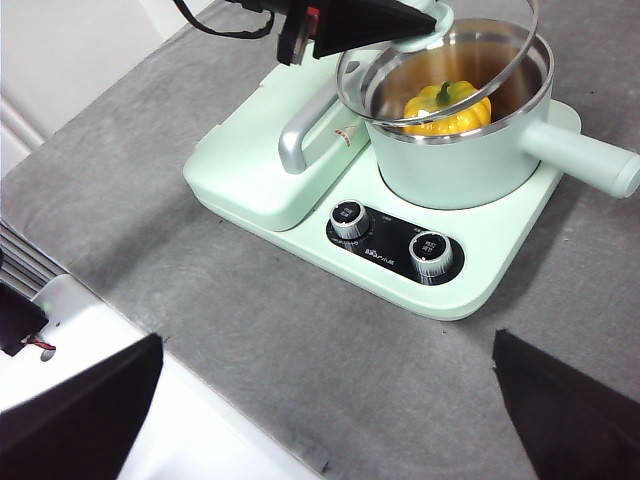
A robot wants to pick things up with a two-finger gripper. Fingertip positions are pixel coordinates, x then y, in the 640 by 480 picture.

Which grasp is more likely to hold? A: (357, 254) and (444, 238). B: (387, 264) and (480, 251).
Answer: B

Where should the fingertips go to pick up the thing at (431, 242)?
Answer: [[399, 262], [465, 251]]

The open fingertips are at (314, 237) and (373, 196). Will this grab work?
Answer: No

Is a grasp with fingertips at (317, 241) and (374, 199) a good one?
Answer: No

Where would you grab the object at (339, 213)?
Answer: [[332, 198], [376, 251]]

